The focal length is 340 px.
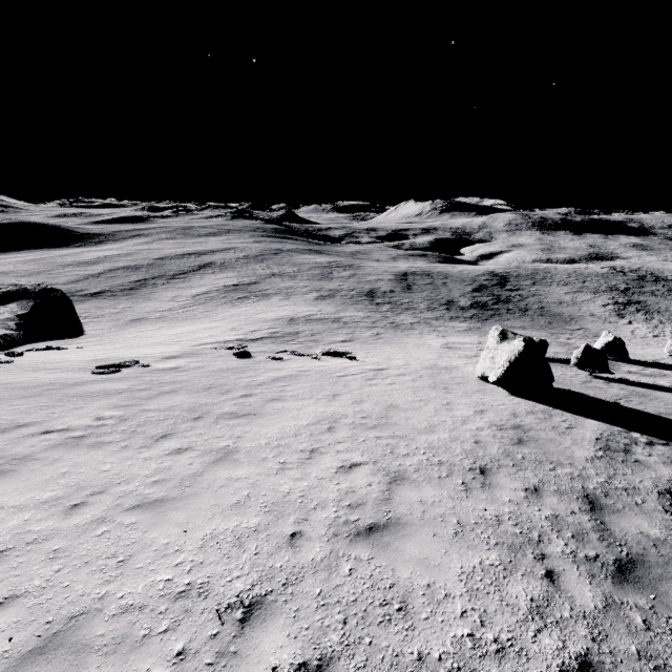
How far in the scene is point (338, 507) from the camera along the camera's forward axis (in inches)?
257

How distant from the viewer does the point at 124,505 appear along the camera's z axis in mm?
6285

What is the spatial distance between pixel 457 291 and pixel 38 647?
5785cm

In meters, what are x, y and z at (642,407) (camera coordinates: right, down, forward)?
(11.61, 2.73, 12.74)

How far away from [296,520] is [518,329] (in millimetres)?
41322

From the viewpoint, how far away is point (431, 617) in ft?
14.7

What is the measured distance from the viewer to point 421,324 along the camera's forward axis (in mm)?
36969

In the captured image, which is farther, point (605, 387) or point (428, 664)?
point (605, 387)

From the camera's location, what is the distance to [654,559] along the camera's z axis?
580cm

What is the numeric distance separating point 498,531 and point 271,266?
234ft

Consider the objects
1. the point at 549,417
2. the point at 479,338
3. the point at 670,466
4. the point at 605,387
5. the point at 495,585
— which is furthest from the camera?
the point at 479,338

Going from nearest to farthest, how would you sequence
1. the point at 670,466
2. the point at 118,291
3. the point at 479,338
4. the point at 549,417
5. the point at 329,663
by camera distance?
the point at 329,663, the point at 670,466, the point at 549,417, the point at 479,338, the point at 118,291

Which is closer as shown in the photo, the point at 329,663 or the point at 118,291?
the point at 329,663

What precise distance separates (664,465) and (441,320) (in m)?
33.1

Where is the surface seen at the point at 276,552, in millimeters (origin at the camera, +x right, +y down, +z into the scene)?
(-943, 3446, 5340)

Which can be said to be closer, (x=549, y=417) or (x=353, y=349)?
(x=549, y=417)

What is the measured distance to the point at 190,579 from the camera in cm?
478

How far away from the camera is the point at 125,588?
4.58 metres

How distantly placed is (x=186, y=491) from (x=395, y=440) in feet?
17.3

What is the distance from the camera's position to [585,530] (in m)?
6.33

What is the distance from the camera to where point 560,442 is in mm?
9617

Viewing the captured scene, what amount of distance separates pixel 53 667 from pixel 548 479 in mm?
9071

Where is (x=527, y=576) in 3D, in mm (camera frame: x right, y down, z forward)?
(2985, 3754, 5234)
